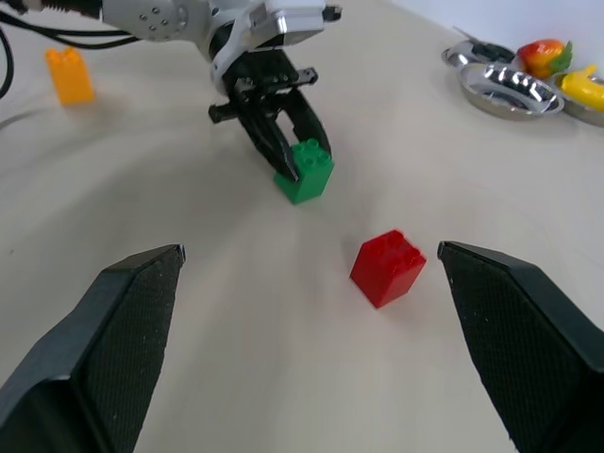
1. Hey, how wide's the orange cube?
around 1.2 in
